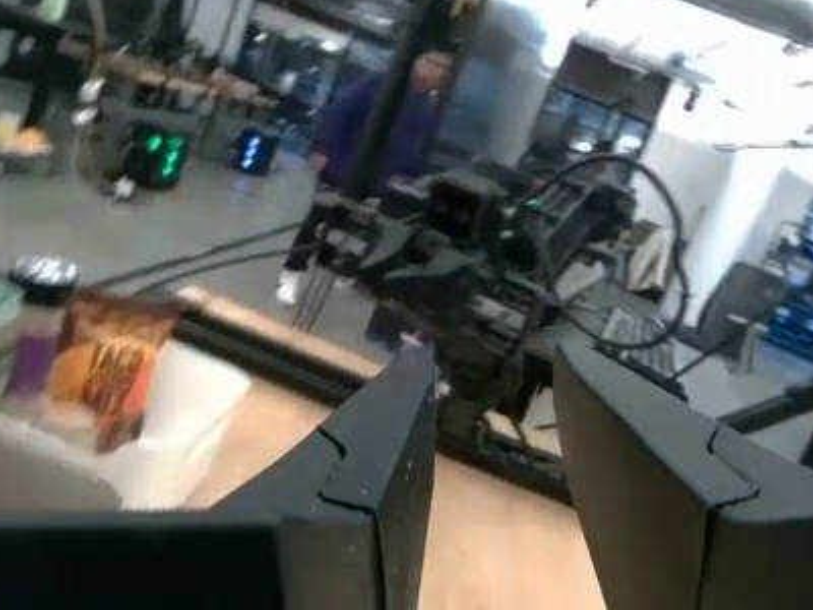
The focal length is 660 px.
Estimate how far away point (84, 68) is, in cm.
414.2
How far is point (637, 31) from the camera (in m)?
4.772
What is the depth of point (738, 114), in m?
4.704
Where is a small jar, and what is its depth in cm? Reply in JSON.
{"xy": [45, 275], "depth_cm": 45.6}
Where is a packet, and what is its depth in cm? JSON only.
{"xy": [118, 326], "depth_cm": 45.1}
